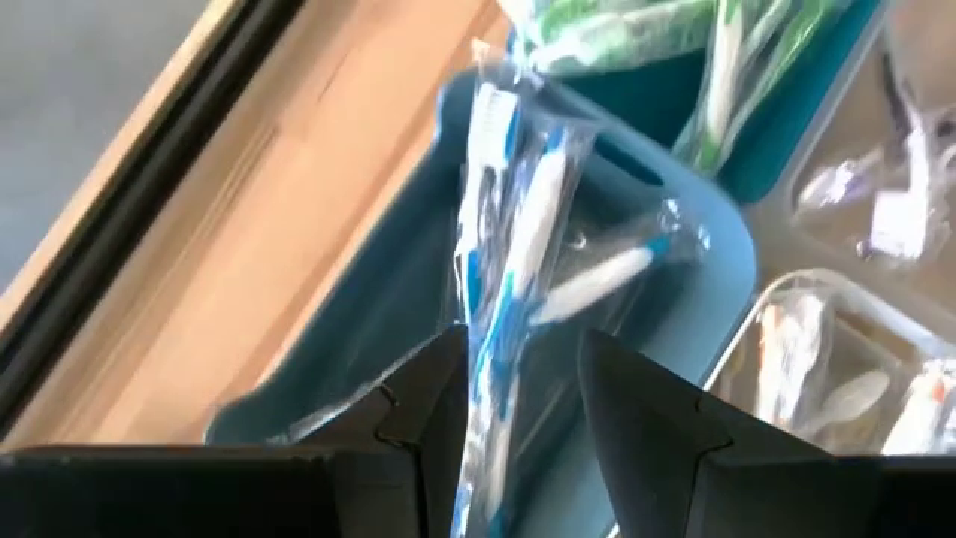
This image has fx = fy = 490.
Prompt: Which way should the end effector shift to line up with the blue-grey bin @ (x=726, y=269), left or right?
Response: Right

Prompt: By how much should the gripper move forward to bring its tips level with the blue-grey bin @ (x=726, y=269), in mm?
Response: Approx. 86 mm

